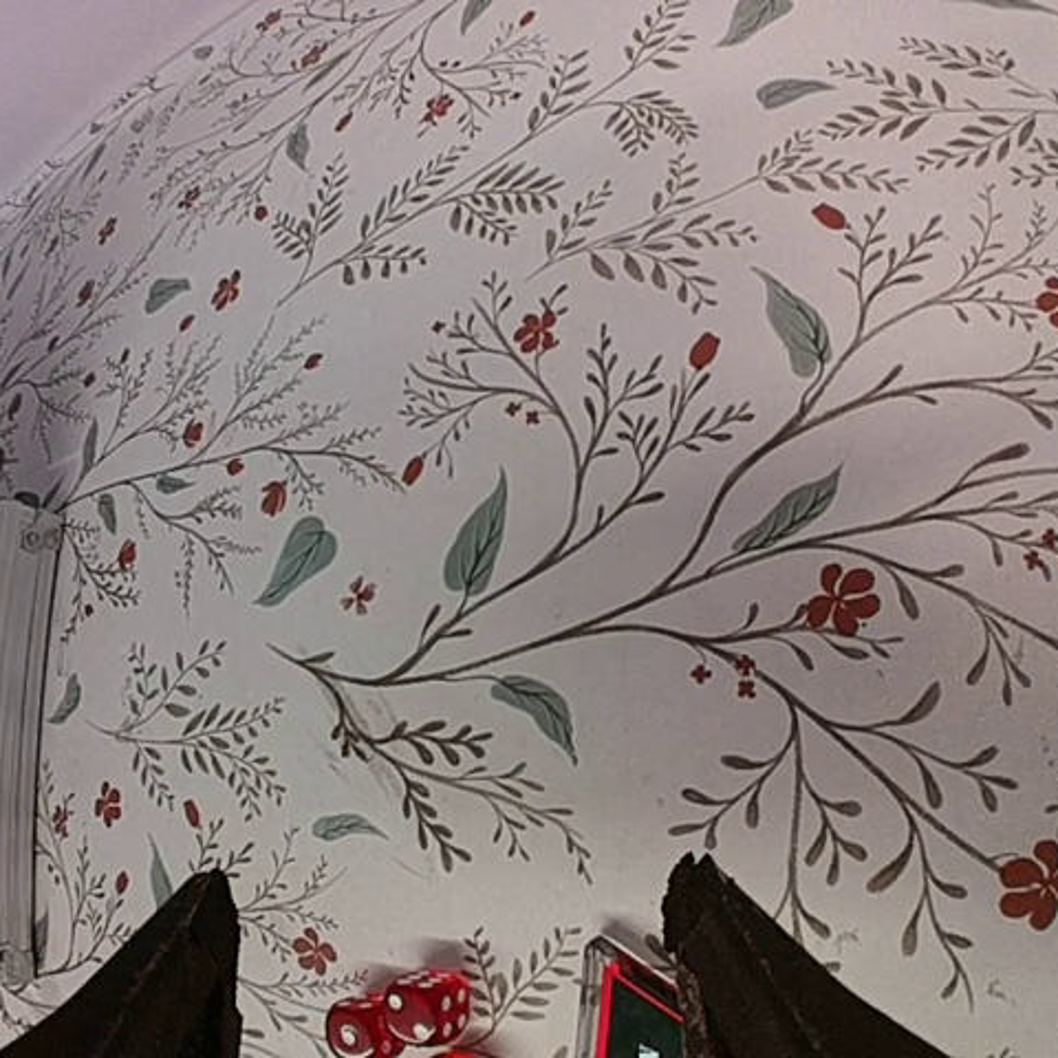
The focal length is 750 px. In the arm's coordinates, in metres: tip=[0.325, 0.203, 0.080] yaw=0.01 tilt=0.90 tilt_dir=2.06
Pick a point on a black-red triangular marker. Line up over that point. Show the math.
Black-red triangular marker: at (638, 1021)
Where the gripper would land: (619, 850)
Offset right in the image ≈ 0.005 m
Offset up in the image ≈ -0.039 m
Image right, in the arm's axes = (cos(yaw), sin(yaw)) = (cos(0.01), sin(0.01)) = (1.000, 0.010)
Image up, in the arm's axes = (-sin(yaw), cos(yaw)) = (-0.010, 1.000)
Move = offset right · image right + offset up · image up = 0.005 · (1.000, 0.010) + (-0.039) · (-0.010, 1.000) = (0.005, -0.039) m
Target = tip + move = (0.325, 0.203) + (0.005, -0.039) = (0.330, 0.164) m
Length of the move = √(0.005² + (-0.039)²) = 0.039 m
Already lined up (within 0.02 m)? 0.039 ≥ 0.02, so no
